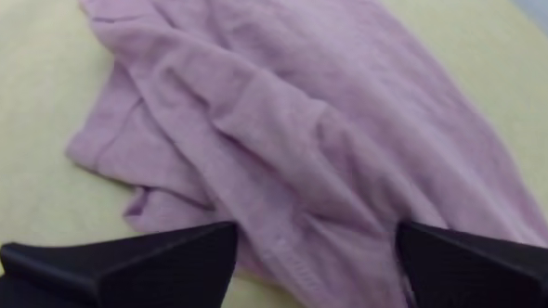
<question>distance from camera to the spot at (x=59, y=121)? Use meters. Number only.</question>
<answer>0.167</answer>
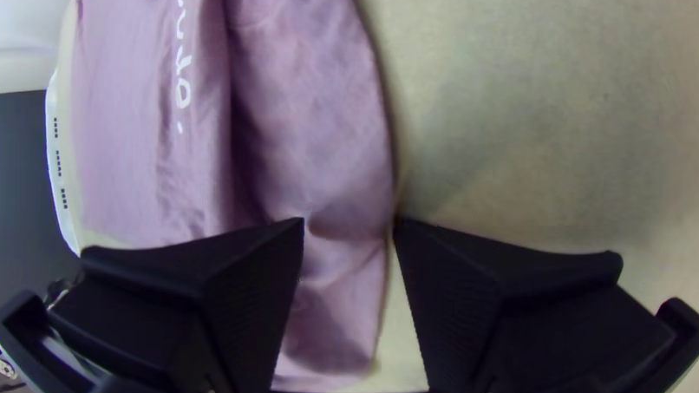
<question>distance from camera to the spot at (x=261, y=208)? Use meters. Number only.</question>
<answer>0.133</answer>
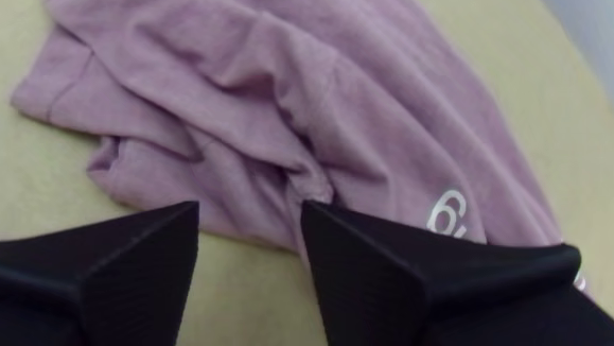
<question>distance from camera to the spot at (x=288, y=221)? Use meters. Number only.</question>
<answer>0.131</answer>
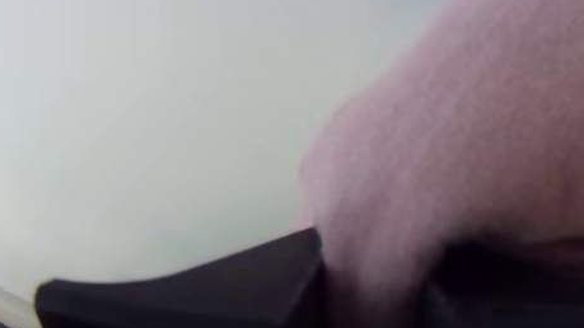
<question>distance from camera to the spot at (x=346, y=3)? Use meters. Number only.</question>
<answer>0.297</answer>
